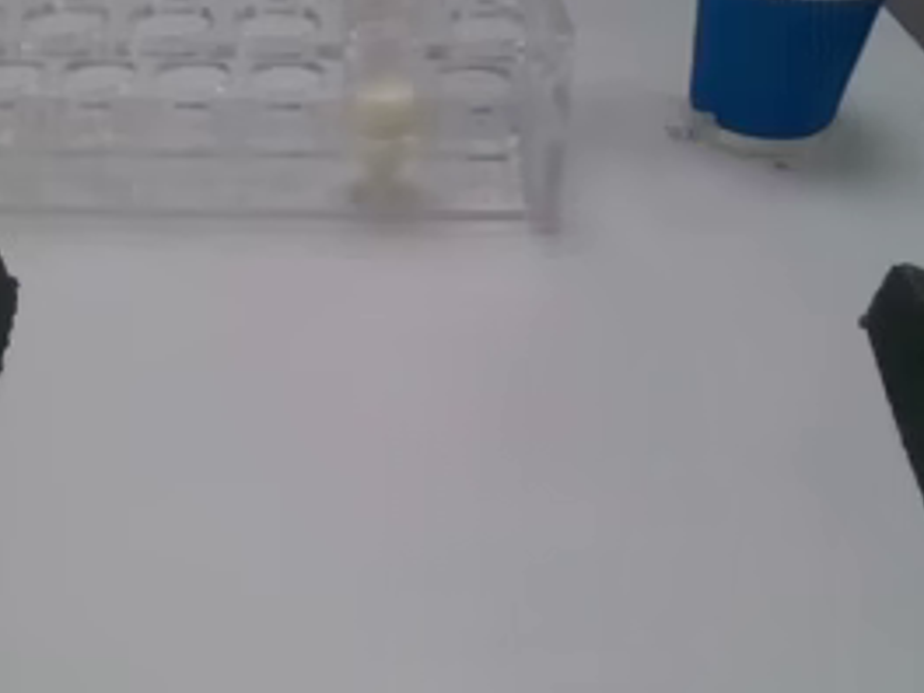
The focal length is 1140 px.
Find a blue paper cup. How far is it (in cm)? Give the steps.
Pixel: (761, 96)
Edges: (696, 7), (874, 20)
Size in the image = √((874 − 696)² + (20 − 7)²) = 178 px
Physical size ≈ 6.5 cm
Distance = focal length × physical size ÷ size in the image = 1140 × 6.5 ÷ 178 = 41.6 cm
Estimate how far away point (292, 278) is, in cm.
39.1
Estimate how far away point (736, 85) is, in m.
0.444
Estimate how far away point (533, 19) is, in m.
0.401
